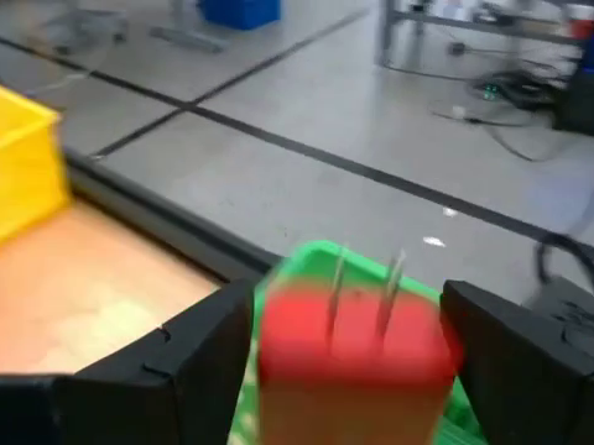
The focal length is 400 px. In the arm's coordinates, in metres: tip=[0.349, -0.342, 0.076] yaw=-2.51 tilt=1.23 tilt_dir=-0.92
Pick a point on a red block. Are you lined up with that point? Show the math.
Red block: at (353, 340)
Spot straight below the gripper: (341, 406)
Error right in the image ≈ 0.000 m
Error up in the image ≈ -0.021 m, after correcting for the viewing angle (in raw pixels, the point is above the landing spot)
Image right, in the arm's axes = (cos(yaw), sin(yaw)) = (cos(-2.51), sin(-2.51)) = (-0.807, -0.590)
Image up, in the arm's axes = (-sin(yaw), cos(yaw)) = (0.590, -0.807)
Move = error right × image right + error up × image up = 0.000 × (-0.807, -0.590) + (-0.021) × (0.590, -0.807) = (-0.012, 0.017) m
Goal = tip + move = (0.349, -0.342) + (-0.012, 0.017) = (0.337, -0.325) m
Length of the move = √((-0.012)² + 0.017²) = 0.021 m
Lined up (within 0.02 m)? 0.021 ≥ 0.02, so no
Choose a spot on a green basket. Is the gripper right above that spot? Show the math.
Green basket: at (317, 267)
Spot straight below the gripper: (341, 406)
Error right in the image ≈ -0.007 m
Error up in the image ≈ 0.021 m
Image right, in the arm's axes = (cos(yaw), sin(yaw)) = (cos(-2.51), sin(-2.51)) = (-0.807, -0.590)
Image up, in the arm's axes = (-sin(yaw), cos(yaw)) = (0.590, -0.807)
Move = error right × image right + error up × image up = -0.007 × (-0.807, -0.590) + 0.021 × (0.590, -0.807) = (0.018, -0.013) m
Goal = tip + move = (0.349, -0.342) + (0.018, -0.013) = (0.367, -0.355) m
Length of the move = √(0.018² + (-0.013)²) = 0.022 m
Lined up (within 0.02 m)? 0.022 ≥ 0.02, so no
